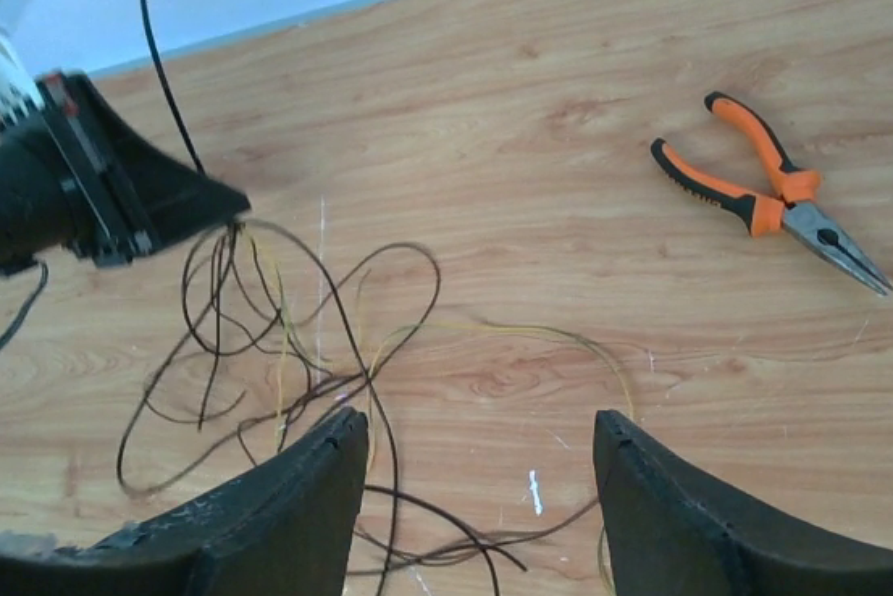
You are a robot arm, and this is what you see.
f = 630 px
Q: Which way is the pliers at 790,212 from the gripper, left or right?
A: right
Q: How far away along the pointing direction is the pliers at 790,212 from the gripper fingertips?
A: 7.8in
